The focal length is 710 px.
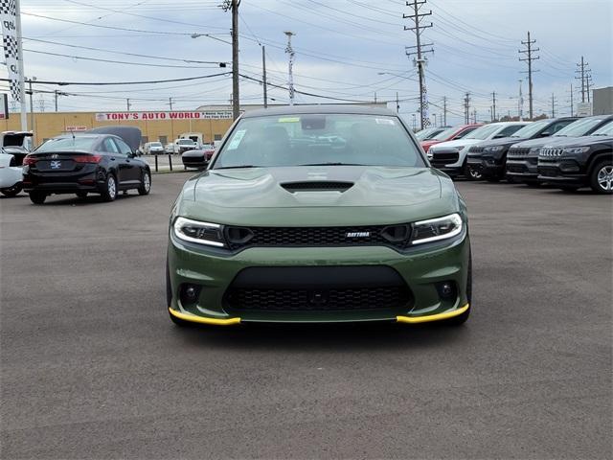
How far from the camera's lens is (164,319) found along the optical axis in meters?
4.98

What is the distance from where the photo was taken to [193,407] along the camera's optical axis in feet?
11.0

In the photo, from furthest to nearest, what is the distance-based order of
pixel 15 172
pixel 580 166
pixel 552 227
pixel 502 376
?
pixel 15 172 > pixel 580 166 > pixel 552 227 > pixel 502 376

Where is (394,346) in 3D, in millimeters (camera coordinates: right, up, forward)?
(520, -690, 4234)

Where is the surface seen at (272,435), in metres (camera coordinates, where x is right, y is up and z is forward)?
(-0.14, -0.87, 3.01)

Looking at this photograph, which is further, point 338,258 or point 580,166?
point 580,166

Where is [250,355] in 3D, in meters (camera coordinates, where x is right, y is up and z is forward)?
(-0.32, -0.72, 4.10)

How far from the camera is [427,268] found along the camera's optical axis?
13.1 ft

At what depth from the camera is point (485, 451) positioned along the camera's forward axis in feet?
9.30

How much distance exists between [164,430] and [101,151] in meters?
13.3

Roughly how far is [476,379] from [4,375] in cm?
252

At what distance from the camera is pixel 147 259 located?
7.55m

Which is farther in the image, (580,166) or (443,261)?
(580,166)

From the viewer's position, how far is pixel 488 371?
3797 millimetres

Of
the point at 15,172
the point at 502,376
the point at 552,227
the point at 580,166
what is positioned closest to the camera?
the point at 502,376

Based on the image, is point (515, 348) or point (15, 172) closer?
point (515, 348)

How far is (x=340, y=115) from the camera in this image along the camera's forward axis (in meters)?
5.78

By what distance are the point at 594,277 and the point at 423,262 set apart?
2904mm

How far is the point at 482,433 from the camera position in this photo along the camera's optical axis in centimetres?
300

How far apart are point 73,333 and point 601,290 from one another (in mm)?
4026

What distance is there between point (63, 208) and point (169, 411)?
12.1m

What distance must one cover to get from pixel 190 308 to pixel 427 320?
1.38m

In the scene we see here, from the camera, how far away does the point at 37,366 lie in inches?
157
